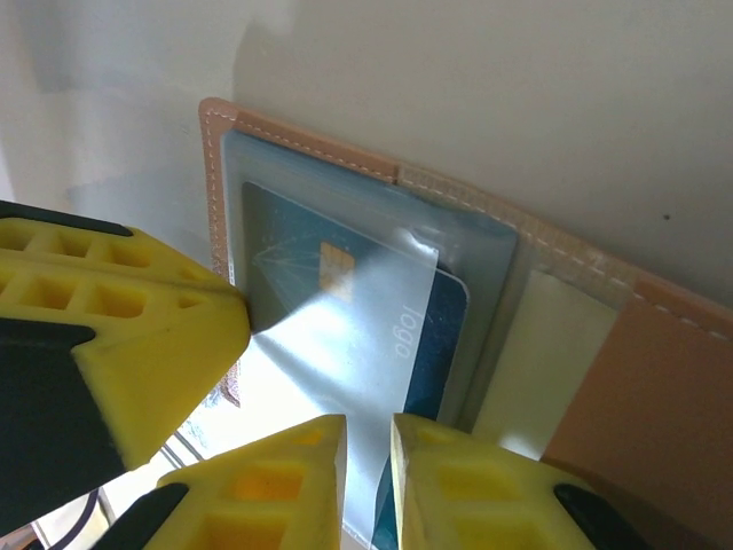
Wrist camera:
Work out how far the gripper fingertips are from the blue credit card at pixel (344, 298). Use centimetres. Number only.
2.9

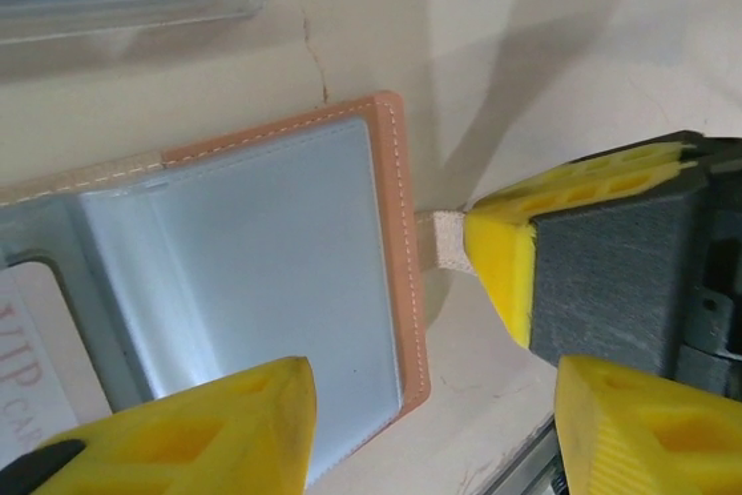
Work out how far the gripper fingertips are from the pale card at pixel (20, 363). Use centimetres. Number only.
7.0

